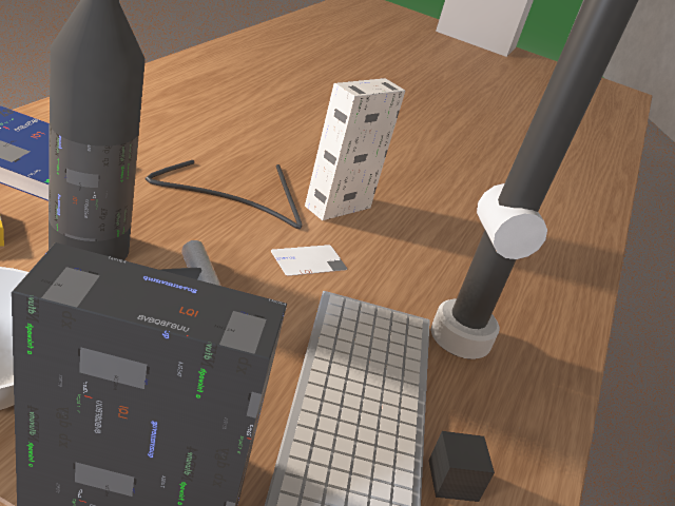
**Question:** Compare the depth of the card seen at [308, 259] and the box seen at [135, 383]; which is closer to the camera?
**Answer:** The box.

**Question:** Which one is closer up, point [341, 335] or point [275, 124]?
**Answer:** Point [341, 335].

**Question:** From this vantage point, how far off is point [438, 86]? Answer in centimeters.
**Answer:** Approximately 156.9 centimeters.

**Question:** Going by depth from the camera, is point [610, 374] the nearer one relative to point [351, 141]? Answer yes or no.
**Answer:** No.

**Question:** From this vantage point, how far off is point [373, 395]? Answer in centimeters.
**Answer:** Approximately 70.6 centimeters.

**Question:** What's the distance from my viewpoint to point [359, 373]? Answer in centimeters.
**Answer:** Approximately 72.8 centimeters.

